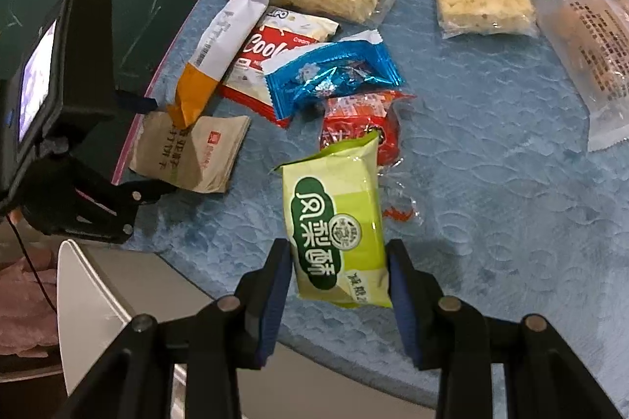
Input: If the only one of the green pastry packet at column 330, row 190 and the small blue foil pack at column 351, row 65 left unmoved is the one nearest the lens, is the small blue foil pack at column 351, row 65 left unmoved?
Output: No.
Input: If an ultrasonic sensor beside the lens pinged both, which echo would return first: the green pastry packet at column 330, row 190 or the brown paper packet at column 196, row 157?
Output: The green pastry packet.
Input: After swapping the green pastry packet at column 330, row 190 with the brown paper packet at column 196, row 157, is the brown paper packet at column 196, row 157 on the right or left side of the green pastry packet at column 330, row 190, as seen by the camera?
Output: Right.
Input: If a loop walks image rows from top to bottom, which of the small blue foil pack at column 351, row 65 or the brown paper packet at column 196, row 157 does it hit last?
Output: The brown paper packet.
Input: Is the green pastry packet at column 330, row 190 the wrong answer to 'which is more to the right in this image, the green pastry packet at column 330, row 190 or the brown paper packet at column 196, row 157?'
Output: No.
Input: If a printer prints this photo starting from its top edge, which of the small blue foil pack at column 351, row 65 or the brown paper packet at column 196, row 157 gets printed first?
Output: The small blue foil pack.
